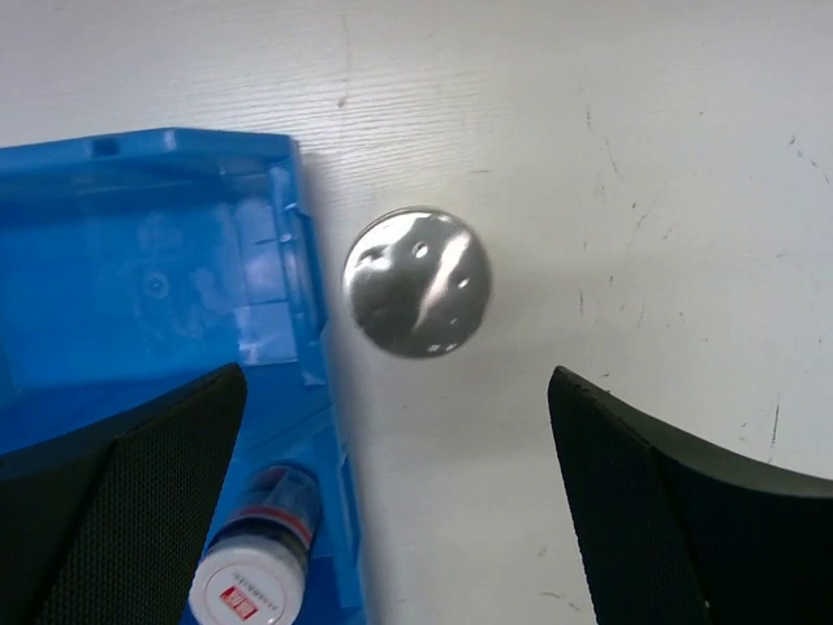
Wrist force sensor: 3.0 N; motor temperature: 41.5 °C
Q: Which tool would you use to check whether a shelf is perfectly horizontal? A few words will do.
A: A spirit level
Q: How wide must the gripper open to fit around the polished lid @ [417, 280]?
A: 9.9 cm
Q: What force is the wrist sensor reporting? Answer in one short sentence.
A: The wrist force sensor is reporting 3.0 N.
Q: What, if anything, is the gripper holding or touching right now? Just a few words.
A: Nothing, it appears empty
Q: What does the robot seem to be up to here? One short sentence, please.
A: It seems to be positioning its open gripper to pick up a shiny round metal object from the table.
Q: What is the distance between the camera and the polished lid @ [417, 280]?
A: 33.9 cm
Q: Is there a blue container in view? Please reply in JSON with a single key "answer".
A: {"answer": "yes"}
